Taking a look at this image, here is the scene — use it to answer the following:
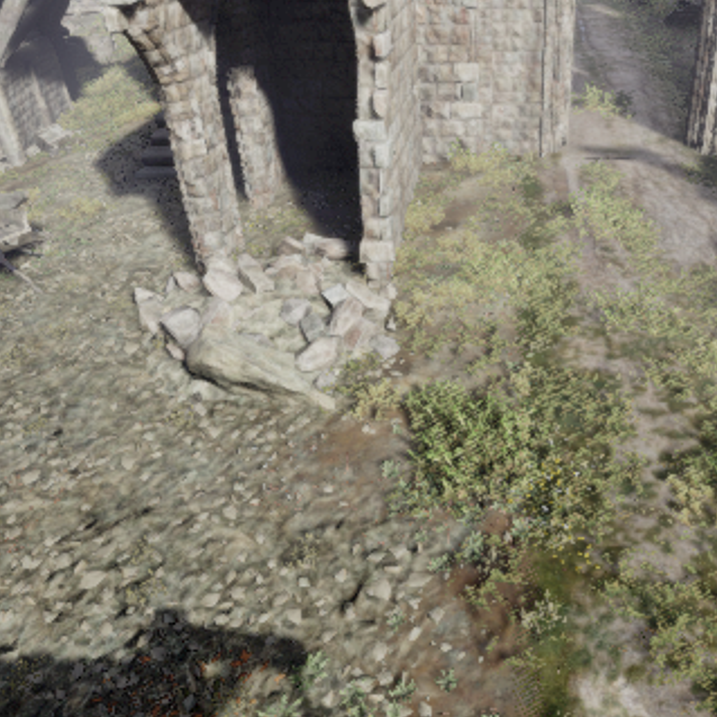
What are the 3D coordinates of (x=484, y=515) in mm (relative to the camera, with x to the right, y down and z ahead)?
(1589, 1916, 8880)

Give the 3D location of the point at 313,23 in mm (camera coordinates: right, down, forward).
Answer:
(-927, -7397, 15777)

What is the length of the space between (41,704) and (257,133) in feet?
36.0

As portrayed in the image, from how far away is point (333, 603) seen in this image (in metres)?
8.31

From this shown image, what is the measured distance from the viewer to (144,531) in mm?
9538

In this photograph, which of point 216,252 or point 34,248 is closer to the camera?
point 216,252

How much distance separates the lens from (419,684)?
7.44m

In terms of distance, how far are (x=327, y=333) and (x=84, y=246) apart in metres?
7.13

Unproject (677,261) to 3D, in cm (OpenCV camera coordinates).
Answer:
(592, -178, 1242)

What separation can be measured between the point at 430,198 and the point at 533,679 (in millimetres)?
10453

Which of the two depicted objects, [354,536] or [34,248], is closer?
[354,536]

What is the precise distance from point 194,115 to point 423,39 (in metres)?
5.84

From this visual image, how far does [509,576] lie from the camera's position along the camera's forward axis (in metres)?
8.18

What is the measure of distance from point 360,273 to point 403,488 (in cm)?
526

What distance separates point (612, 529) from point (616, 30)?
21842 mm

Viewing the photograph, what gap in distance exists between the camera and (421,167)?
55.1 ft

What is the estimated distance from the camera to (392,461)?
9.70 meters

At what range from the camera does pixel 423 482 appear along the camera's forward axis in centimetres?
937

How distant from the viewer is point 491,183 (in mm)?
15750

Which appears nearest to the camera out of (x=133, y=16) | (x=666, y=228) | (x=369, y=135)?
(x=133, y=16)

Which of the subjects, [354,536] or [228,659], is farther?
[354,536]

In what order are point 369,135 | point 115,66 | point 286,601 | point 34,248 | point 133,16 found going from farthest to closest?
point 115,66, point 34,248, point 369,135, point 133,16, point 286,601

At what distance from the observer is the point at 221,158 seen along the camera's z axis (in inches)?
542
